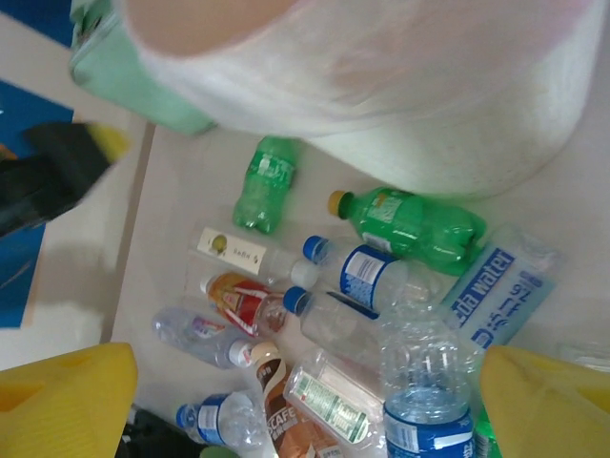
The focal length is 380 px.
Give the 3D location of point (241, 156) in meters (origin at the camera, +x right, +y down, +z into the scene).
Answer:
(-0.096, -0.114, 0.587)

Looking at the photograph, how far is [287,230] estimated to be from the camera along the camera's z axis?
0.50m

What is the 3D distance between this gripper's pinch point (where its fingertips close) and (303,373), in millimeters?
288

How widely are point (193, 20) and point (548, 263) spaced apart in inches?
12.13

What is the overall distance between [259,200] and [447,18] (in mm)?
364

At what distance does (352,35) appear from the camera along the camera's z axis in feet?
0.42

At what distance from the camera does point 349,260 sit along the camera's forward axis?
371mm

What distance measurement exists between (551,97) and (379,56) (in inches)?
6.20

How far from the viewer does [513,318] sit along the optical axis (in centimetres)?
27.9

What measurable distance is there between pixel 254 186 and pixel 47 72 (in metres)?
0.51

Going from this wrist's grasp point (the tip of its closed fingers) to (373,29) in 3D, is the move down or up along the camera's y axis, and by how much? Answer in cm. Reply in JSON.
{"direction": "up", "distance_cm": 10.2}

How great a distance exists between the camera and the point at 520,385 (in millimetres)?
78

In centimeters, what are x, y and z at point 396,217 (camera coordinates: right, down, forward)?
(8.6, -1.1, 34.6)

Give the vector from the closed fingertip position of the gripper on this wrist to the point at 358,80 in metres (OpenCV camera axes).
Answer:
(0.021, -0.093, 0.056)

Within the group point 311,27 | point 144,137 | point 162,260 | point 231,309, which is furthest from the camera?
point 144,137

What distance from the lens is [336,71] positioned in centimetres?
14.5

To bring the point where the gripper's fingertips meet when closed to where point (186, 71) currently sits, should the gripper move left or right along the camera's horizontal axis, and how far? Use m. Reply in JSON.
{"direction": "left", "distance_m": 0.055}

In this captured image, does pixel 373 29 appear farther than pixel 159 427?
No

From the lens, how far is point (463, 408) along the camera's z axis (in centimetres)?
26.6

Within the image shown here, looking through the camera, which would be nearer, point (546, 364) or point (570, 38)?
point (546, 364)

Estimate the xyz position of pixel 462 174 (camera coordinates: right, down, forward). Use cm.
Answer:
(12.4, -4.3, 29.0)

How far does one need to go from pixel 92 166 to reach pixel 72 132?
28 millimetres

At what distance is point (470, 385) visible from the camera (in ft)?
0.94

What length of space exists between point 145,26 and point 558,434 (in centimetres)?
24.9

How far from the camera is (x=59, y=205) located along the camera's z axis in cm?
28.6

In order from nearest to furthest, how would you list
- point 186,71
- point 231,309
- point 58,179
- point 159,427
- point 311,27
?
1. point 311,27
2. point 186,71
3. point 58,179
4. point 231,309
5. point 159,427

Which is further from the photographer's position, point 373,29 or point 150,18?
point 150,18
